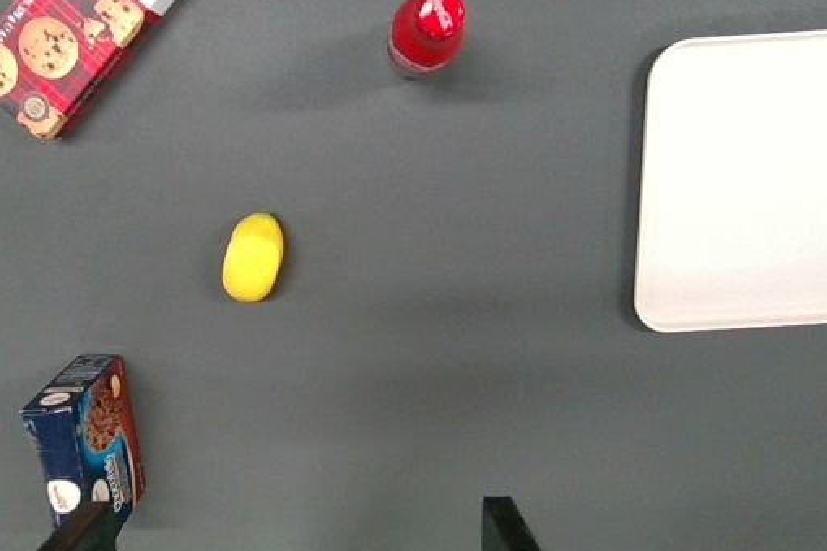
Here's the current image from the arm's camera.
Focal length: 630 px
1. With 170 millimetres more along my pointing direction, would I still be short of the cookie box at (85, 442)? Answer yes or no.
Yes.
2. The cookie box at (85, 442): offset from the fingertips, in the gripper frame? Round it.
8 inches to the left, 5 inches down and 14 inches forward.
